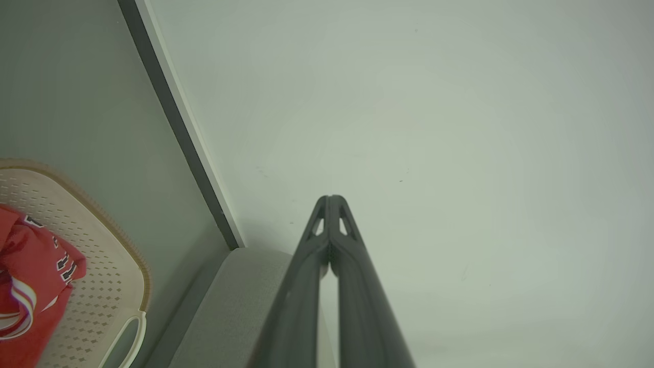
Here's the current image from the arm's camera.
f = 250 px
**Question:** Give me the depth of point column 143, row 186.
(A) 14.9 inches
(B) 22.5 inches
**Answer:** (B) 22.5 inches

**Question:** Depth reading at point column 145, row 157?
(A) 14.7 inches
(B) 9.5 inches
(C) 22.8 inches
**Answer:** (C) 22.8 inches

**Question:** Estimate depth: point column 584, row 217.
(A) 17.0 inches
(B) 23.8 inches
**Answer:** (B) 23.8 inches

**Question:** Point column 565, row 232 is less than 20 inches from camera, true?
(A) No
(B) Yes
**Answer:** (A) No

